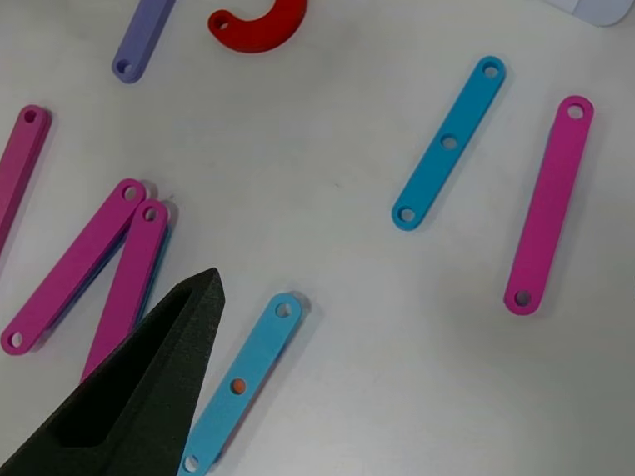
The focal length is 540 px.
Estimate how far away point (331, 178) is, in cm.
33.4
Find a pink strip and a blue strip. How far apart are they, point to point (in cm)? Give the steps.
Pink strip: pixel (550, 201), depth ≈ 30.7 cm
Blue strip: pixel (428, 180), depth ≈ 32.0 cm
Difference in the image plane ≈ 7.0 cm
Depth difference = 32.0 - 30.7 = 1.3 cm
Total distance = sqrt(difference in the image plane^2 + depth difference^2) = sqrt(7.0^2 + 1.3^2) = 7.1 cm
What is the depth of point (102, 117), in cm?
35.4
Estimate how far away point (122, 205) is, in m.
0.33
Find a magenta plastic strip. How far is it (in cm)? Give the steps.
Pixel: (87, 253)
Opposite edges: (9, 353), (141, 183)
Size in pixels = sqrt((141 - 9)^2 + (353 - 183)^2) = 215 px
Real size ≈ 13.0 cm
Distance from the camera = focal length * real size / size in pixels = 540 * 13.0 / 215 = 32.7 cm
